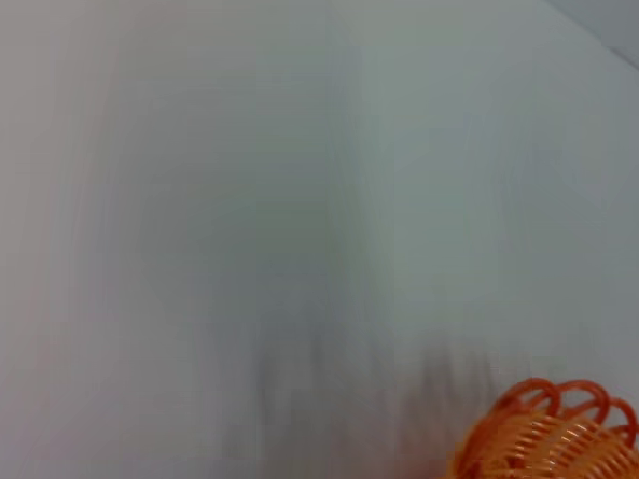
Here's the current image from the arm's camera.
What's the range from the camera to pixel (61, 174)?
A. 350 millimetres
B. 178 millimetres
B
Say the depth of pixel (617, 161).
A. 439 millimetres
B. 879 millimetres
A
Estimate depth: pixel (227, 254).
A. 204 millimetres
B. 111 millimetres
A
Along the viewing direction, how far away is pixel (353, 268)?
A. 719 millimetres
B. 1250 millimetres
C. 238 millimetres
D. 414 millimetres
C
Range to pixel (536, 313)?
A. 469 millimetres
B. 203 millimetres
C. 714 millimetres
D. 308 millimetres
D
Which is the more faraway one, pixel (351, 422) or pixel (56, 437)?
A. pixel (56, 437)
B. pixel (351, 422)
B
